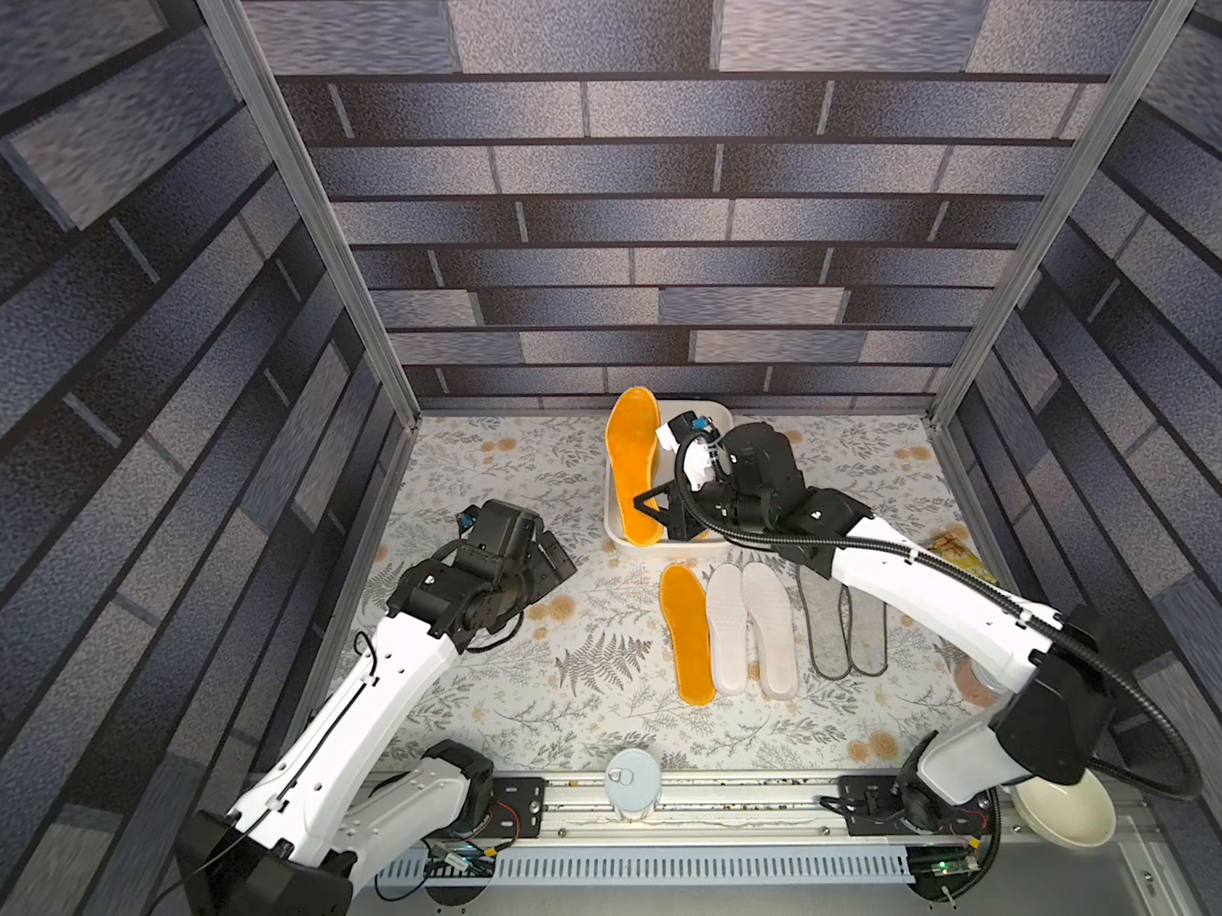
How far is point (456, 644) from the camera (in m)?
0.506
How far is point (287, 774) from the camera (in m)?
0.411
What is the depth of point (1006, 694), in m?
0.812
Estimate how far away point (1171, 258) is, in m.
0.715
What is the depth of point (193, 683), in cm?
67.7
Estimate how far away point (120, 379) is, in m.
0.575
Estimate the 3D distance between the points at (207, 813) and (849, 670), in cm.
79.6
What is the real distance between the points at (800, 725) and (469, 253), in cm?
95.1
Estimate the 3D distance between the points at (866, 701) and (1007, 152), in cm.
87.6
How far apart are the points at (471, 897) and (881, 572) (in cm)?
64.9
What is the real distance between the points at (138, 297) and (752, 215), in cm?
84.0
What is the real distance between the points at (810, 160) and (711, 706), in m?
0.866
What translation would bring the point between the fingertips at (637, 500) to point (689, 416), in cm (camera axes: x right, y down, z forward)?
6.4, -10.6, -6.9
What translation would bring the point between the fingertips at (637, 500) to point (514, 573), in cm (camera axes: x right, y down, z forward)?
-13.8, 7.7, -10.5
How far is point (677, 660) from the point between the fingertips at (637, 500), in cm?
30.8
